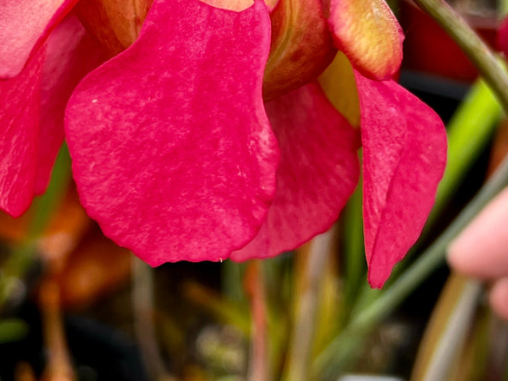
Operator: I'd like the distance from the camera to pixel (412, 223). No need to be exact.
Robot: about 147 mm
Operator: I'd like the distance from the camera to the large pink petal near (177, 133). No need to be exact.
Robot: about 144 mm
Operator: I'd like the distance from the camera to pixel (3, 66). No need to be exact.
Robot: about 142 mm
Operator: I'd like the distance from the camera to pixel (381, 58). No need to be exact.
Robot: about 140 mm
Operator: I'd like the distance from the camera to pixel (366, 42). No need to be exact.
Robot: about 139 mm
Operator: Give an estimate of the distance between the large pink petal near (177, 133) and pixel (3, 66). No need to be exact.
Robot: about 22 mm
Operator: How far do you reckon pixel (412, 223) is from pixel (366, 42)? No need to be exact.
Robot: about 24 mm
